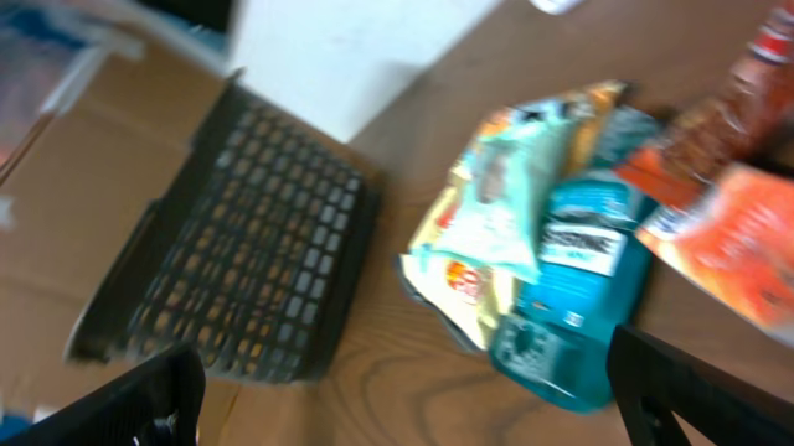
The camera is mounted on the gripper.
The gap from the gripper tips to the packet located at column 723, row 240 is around 0.160 meters.
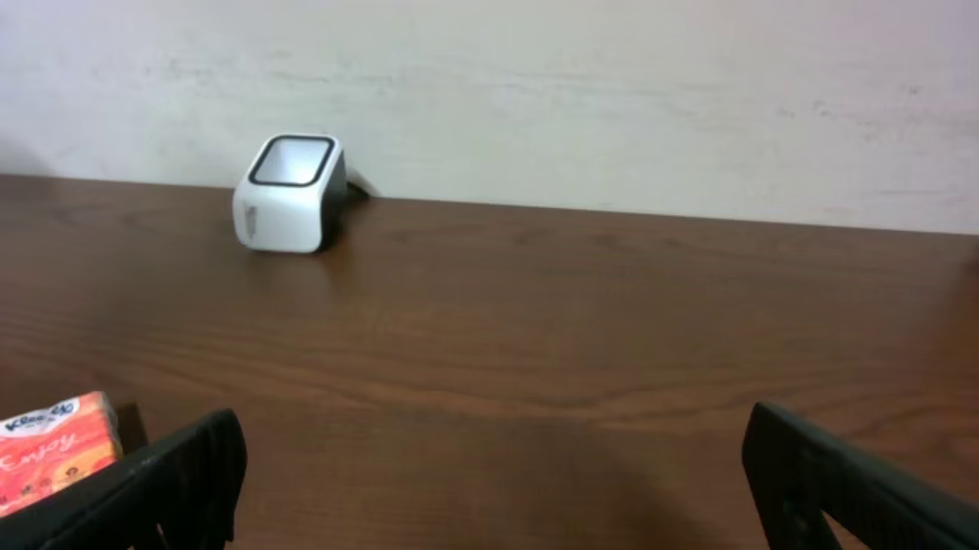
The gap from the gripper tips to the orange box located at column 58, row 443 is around 0.277 meters.
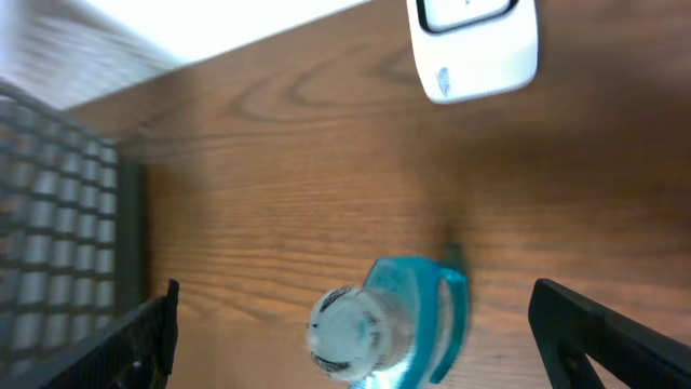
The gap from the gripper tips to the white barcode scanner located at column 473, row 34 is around 0.239 meters.
